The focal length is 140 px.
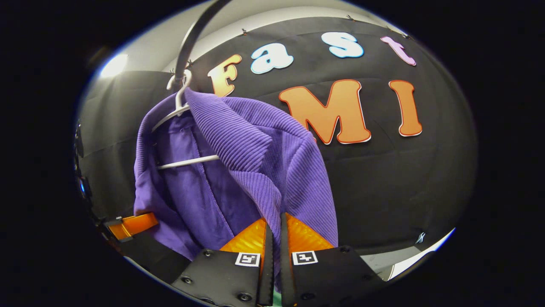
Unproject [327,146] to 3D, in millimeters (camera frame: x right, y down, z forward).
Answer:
(236, -55, 567)

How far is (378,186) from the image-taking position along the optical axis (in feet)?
1.71

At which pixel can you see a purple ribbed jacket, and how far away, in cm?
[273, 162], 16.4 cm

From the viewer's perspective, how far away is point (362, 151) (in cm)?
51.5

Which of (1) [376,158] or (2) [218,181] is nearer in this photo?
(2) [218,181]

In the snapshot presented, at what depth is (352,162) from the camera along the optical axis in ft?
1.79

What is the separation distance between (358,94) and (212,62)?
0.93 m

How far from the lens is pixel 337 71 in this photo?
0.46 meters

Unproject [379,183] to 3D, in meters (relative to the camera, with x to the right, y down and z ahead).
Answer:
(0.520, 0.145, 0.515)

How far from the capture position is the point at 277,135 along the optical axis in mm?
167

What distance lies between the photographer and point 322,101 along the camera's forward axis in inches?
20.30

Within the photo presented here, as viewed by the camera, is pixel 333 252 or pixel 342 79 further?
pixel 342 79

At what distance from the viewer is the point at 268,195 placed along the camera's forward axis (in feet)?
0.40

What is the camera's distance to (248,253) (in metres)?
0.07

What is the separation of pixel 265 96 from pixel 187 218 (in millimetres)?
628

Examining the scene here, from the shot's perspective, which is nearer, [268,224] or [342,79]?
[268,224]

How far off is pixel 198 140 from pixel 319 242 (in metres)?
0.23

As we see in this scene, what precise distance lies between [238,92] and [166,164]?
61.5cm

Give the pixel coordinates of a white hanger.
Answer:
(179, 106)
